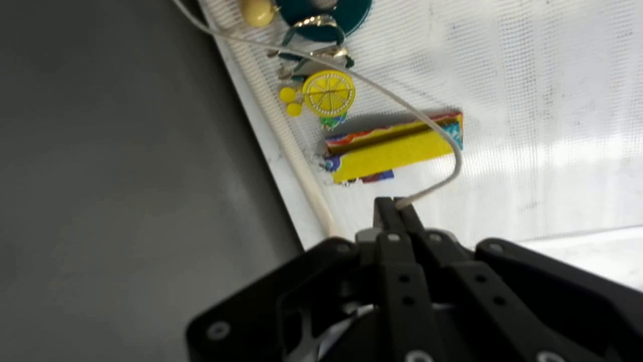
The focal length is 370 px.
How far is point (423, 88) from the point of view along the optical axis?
24.8cm

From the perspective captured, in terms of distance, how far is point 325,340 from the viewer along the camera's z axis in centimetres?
11.2

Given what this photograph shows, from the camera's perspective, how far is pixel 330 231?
34.0 centimetres

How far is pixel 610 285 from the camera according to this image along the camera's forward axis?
10.2 centimetres

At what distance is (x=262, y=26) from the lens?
22.8 cm

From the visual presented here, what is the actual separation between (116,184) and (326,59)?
0.665 ft

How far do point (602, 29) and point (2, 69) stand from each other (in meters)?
0.367

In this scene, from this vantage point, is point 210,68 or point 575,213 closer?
point 210,68

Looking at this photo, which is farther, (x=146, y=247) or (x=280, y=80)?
(x=146, y=247)

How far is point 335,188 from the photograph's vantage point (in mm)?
312

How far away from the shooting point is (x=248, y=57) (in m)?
0.242

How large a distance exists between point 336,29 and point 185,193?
0.187 meters

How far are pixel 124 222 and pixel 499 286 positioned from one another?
32.7cm

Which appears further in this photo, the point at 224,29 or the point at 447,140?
the point at 447,140

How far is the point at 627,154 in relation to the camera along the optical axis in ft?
0.845

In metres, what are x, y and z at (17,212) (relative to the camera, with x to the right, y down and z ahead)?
(-0.263, 0.026, 0.315)

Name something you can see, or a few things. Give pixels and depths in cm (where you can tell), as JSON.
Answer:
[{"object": "pale rod", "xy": [276, 120], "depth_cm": 27.0}, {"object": "thin cord", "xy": [457, 161]}]

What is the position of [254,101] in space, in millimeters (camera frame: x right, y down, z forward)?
(-50, -59, 266)
